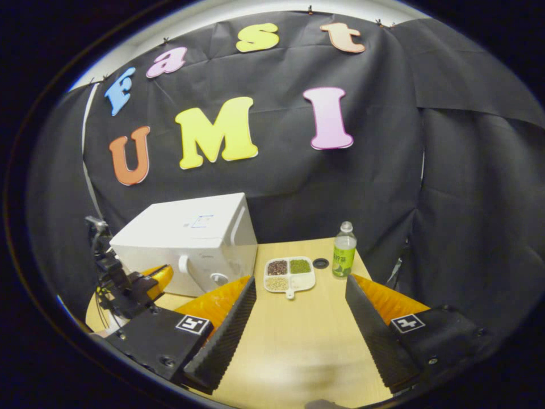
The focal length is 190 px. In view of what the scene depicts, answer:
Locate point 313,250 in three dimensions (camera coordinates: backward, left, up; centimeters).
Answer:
(-66.3, -15.5, -19.9)

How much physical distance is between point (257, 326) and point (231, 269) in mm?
195

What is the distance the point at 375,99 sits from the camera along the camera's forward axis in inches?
22.03

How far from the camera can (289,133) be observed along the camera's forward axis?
685 mm

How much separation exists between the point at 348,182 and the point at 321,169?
0.449ft

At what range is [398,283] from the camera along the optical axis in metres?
0.963

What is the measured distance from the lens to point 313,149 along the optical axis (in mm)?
697

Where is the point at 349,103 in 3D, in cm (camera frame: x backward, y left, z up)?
(-58.8, -29.8, 47.5)

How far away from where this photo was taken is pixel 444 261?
504 millimetres

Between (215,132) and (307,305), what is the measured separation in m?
0.794

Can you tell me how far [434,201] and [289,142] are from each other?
72.9cm

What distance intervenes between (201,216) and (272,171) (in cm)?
37.4

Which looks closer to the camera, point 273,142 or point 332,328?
point 332,328

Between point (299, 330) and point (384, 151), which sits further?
point (384, 151)

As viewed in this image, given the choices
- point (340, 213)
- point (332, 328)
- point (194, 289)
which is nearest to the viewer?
point (332, 328)

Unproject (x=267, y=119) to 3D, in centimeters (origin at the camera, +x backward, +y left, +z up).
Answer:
(-67.2, 3.0, 39.7)

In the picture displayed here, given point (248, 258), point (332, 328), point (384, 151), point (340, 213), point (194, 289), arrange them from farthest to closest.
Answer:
point (340, 213) → point (384, 151) → point (248, 258) → point (194, 289) → point (332, 328)

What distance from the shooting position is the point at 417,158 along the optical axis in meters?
0.624

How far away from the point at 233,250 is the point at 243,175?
42.9 cm

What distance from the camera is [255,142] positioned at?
2.336ft

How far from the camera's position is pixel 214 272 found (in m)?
0.392

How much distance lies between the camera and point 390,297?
0.272 feet

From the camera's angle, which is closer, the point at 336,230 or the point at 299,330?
the point at 299,330
